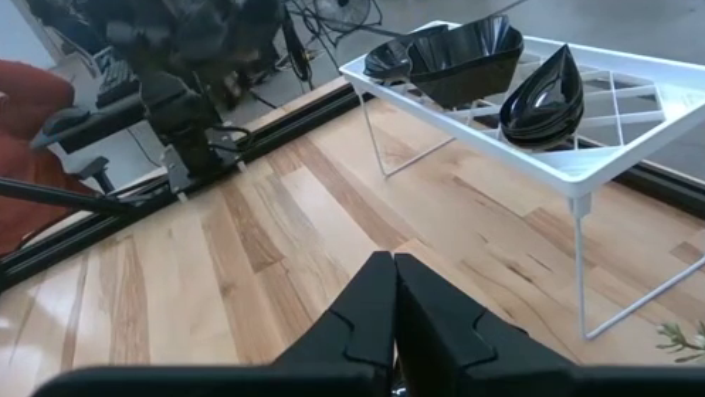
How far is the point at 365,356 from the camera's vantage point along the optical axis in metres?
0.060

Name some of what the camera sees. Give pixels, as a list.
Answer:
- red sleeve (14, 85)

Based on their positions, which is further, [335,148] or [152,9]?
[335,148]

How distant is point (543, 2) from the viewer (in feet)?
11.166

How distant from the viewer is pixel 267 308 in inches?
18.07

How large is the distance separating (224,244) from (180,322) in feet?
0.381

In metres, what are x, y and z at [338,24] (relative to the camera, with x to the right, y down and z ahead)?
(-0.123, -1.508, 3.969)

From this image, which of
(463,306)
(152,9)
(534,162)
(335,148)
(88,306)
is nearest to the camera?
(463,306)

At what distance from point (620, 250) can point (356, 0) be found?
3.983 meters

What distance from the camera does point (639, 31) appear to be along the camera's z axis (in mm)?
2643

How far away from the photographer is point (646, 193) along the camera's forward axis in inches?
16.70

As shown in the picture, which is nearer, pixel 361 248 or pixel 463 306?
pixel 463 306

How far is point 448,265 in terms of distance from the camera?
1.394 feet

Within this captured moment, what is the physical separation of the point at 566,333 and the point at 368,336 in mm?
326

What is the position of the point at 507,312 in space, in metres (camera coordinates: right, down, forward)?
(0.124, 0.091, 0.369)

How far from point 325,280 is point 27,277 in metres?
0.498

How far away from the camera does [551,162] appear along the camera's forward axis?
265 millimetres

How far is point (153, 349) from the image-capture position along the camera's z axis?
465mm
